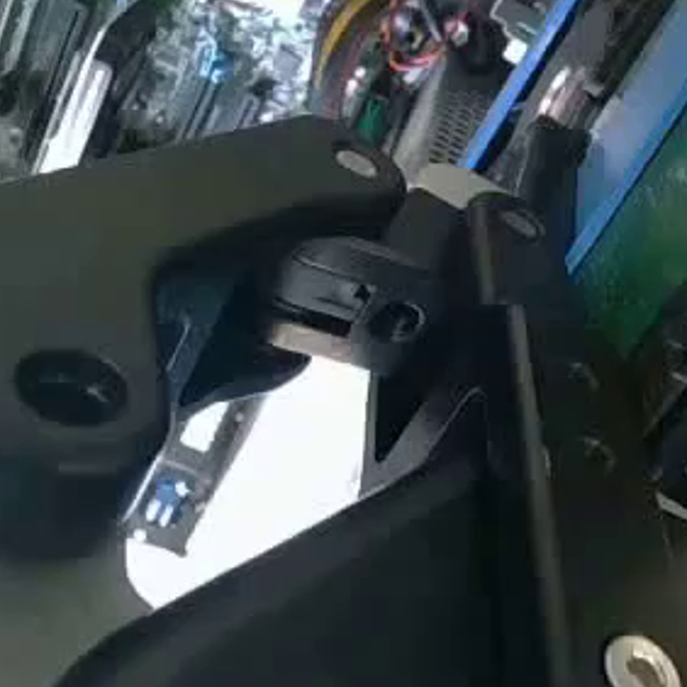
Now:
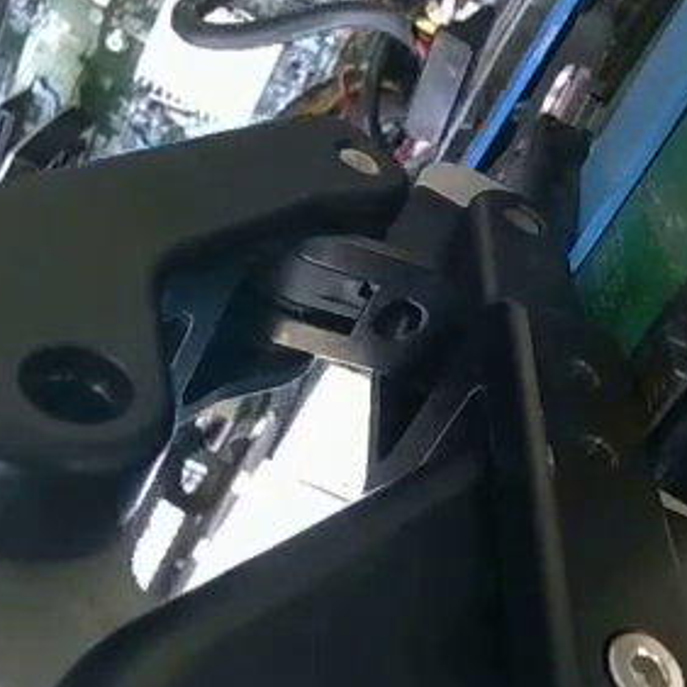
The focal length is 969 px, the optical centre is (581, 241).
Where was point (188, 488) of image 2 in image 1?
hidden
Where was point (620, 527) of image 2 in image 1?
on the gripper
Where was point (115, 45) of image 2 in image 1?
out of view
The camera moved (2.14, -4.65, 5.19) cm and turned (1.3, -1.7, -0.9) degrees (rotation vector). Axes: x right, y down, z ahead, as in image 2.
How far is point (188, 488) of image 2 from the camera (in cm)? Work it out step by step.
Match in image 1: hidden, so can't triangulate
Estimated depth ≈ 42.5 cm
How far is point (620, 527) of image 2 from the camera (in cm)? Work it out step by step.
Match in image 1: it moves with the camera, so can't triangulate
Estimated depth ≈ 7.6 cm
